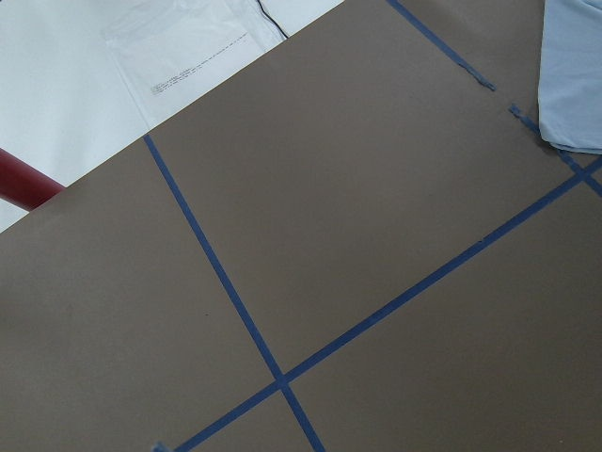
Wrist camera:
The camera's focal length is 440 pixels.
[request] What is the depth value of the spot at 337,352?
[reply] 18.8 in
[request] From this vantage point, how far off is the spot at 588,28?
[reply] 21.3 in
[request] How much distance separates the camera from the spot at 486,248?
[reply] 18.9 in
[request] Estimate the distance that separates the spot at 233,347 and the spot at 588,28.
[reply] 22.9 in
